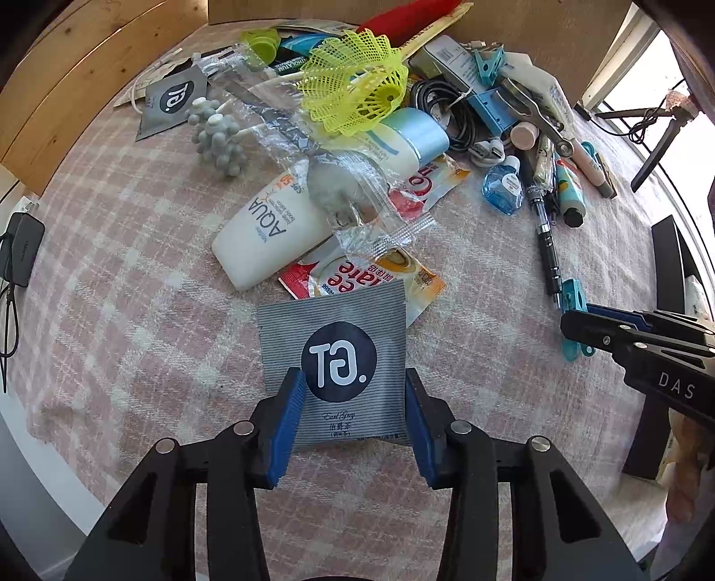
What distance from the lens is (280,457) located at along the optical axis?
70 millimetres

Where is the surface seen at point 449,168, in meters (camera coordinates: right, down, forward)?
(0.061, -0.086, 0.151)

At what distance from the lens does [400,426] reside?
10.9 centimetres

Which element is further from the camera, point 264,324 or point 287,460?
point 264,324

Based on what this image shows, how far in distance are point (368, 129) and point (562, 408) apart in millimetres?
209

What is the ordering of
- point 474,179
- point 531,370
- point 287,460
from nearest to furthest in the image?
point 287,460 < point 531,370 < point 474,179

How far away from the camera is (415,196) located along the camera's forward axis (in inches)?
5.96

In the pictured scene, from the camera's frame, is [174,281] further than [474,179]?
No

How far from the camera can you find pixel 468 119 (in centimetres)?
16.1

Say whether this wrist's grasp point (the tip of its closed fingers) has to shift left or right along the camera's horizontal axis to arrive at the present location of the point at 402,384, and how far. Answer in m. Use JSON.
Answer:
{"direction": "right", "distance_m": 0.021}

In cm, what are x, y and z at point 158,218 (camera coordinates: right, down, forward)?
(-12.8, -5.6, 14.1)

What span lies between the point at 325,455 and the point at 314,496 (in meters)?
0.026

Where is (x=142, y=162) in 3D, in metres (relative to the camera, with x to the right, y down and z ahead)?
(-0.170, -0.114, 0.150)

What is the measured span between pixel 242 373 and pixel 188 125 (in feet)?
0.655

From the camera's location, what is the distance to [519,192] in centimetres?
14.4

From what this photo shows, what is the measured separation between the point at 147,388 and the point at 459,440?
15.6cm

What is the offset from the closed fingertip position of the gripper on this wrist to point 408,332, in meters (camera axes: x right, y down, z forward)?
(0.028, -0.020, 0.006)

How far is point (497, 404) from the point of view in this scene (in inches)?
5.20

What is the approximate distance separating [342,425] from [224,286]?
9.2 cm

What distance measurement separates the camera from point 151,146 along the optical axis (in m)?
0.154

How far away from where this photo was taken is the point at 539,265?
0.152 m

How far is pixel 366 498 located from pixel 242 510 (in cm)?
9.6

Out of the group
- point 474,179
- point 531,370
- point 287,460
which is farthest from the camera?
point 474,179

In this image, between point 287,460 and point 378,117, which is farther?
point 378,117

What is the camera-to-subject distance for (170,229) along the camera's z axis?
0.458ft

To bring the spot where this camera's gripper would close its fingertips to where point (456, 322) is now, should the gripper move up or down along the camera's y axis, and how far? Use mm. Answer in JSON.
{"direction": "up", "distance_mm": 25}

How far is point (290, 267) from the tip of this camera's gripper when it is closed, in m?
0.062
